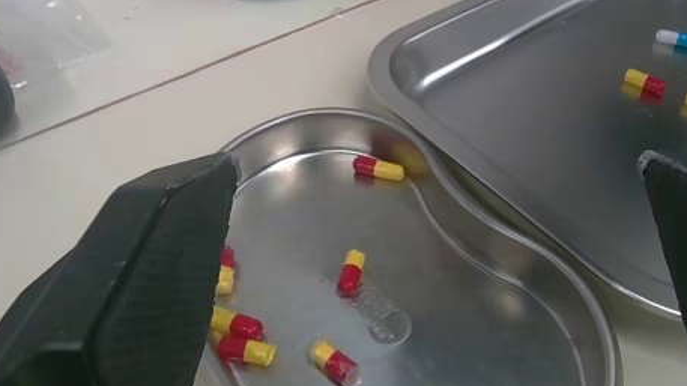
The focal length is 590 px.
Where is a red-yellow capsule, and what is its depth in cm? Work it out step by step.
Position in the image: (332, 361)
Endpoints: (313, 345), (355, 382)
Size in the image = √((355 − 313)² + (382 − 345)²) = 56 px
Physical size ≈ 1.8 cm
Distance = focal length × physical size ÷ size in the image = 590 × 1.8 ÷ 56 = 19.0 cm
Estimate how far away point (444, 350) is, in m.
0.200
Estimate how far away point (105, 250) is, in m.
0.066
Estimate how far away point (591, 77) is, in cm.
31.9
